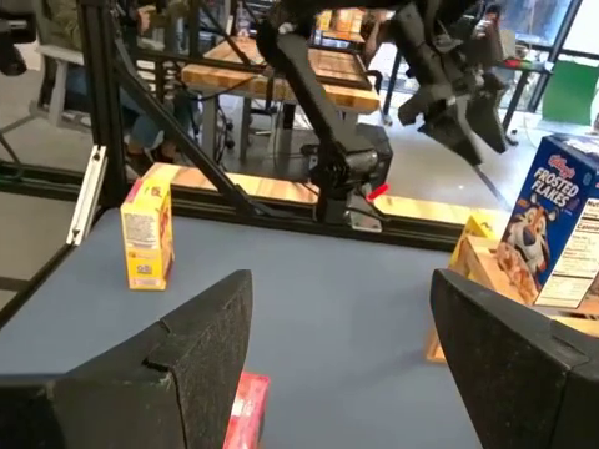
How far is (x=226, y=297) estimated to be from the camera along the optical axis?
0.085 meters

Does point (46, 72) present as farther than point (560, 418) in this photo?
Yes

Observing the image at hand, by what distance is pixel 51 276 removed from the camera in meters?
0.523

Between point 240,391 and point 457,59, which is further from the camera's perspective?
point 457,59

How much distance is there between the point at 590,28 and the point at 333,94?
398.9 cm

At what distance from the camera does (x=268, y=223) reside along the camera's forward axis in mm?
682

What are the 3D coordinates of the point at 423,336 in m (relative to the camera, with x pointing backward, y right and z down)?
(-0.518, 0.161, 0.144)

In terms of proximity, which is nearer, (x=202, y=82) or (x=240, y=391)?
(x=240, y=391)

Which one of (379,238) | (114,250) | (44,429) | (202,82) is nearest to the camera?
(44,429)

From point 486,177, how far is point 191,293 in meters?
3.212

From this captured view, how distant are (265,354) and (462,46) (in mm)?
412

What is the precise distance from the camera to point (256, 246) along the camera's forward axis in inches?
25.13

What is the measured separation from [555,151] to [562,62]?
4.990 metres

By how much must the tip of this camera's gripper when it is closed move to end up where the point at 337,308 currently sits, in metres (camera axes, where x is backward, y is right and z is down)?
(-0.432, 0.037, 0.094)

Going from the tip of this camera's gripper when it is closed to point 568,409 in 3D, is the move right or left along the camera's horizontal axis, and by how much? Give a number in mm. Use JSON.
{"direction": "right", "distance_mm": 26}

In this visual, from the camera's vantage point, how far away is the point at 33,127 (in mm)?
2803

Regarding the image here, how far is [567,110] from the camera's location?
4403mm

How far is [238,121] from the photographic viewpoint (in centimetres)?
291.9

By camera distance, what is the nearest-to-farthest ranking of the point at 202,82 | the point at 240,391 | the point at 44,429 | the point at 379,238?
the point at 44,429 < the point at 240,391 < the point at 379,238 < the point at 202,82

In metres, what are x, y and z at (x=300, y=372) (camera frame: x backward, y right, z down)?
(-0.448, 0.001, 0.164)

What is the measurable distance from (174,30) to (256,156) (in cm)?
112.2

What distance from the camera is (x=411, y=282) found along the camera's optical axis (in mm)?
609

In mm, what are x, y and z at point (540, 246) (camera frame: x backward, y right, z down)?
(-308, 189, 17)

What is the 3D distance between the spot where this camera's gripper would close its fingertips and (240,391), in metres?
0.207

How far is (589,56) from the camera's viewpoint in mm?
4071

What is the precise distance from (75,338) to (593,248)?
0.500m

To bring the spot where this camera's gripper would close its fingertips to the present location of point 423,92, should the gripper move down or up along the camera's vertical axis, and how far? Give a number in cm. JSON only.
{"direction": "up", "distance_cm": 15.6}
